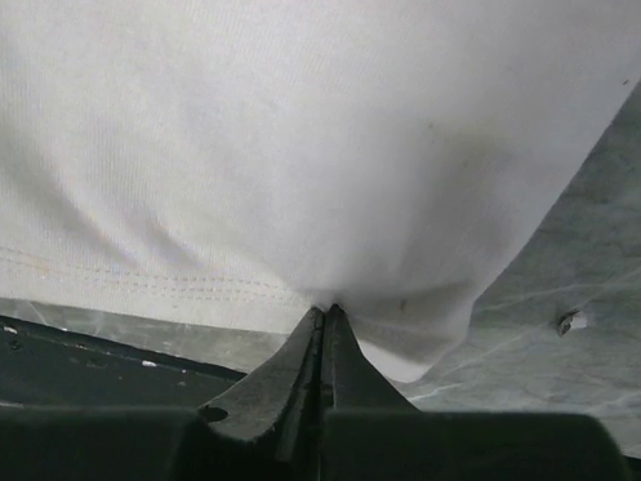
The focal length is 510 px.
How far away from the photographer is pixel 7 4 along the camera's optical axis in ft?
0.312

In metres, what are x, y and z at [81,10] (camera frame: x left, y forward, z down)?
(0.043, 0.094, -0.041)

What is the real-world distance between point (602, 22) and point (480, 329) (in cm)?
9.1

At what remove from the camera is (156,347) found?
0.613 feet

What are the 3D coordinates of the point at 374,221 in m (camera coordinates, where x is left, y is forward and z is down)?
(-0.013, 0.120, -0.005)

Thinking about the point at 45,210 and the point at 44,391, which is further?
the point at 44,391

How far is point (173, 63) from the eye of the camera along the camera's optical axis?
99 millimetres

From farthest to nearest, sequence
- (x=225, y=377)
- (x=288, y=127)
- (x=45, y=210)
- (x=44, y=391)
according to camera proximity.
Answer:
(x=44, y=391), (x=225, y=377), (x=45, y=210), (x=288, y=127)

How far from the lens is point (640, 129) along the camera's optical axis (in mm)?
93

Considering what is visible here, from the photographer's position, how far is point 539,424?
1.26 inches

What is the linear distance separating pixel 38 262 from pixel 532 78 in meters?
0.141

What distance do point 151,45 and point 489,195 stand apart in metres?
0.074

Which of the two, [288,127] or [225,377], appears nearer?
[288,127]

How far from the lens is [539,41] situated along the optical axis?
0.084 m

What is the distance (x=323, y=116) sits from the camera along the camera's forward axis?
102 mm

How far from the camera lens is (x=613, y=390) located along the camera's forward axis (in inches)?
6.26

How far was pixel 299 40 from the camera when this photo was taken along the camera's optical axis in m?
0.092

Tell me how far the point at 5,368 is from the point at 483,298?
0.195 meters

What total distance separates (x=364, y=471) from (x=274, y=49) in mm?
81

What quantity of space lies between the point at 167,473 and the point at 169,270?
12.0cm

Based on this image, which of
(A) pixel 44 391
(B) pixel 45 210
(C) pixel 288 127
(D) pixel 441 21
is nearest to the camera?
(D) pixel 441 21

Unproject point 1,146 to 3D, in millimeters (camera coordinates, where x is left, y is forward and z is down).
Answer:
(73, 120, -22)

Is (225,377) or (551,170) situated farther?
(225,377)
